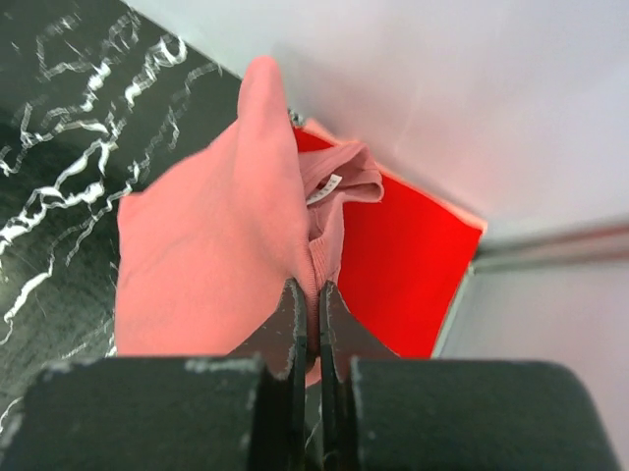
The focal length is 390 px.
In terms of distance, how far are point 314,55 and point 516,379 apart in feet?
1.12

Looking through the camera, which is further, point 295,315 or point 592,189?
point 592,189

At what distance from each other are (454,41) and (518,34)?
0.04 meters

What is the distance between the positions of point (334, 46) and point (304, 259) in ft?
0.76

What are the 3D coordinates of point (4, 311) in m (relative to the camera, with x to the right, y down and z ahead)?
(-0.267, 0.061, 0.324)

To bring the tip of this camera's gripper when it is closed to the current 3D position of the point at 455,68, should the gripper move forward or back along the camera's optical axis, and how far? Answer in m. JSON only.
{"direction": "forward", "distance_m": 0.120}

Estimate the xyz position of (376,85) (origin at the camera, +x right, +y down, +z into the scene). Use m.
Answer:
(0.049, -0.130, 0.324)

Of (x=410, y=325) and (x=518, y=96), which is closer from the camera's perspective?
(x=518, y=96)

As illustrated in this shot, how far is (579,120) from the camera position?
257 millimetres

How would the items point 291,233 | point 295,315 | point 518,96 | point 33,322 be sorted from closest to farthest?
1. point 295,315
2. point 291,233
3. point 518,96
4. point 33,322

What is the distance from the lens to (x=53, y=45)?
1.199 feet

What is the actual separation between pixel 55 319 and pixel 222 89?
0.27 metres

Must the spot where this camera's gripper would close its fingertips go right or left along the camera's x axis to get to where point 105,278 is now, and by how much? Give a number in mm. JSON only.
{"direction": "left", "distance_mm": 193}

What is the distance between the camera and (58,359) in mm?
330

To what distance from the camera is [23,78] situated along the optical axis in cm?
35.4

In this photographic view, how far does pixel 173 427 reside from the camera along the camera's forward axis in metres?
0.03

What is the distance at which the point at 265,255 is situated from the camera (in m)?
0.17

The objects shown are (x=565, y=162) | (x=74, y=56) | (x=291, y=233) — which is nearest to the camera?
(x=291, y=233)

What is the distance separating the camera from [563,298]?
364mm

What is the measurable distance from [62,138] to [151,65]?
4.49 inches

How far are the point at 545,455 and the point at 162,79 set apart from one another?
44.1 cm

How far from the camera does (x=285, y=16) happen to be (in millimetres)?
304

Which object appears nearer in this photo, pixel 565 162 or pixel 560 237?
pixel 565 162

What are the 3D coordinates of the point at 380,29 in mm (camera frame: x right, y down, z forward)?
(44, -149, 271)

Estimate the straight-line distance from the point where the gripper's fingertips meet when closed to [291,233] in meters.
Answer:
0.02

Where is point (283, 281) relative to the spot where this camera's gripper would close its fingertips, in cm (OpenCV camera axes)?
(-1.2, -0.3, 0.7)

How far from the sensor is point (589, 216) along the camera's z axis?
0.34 meters
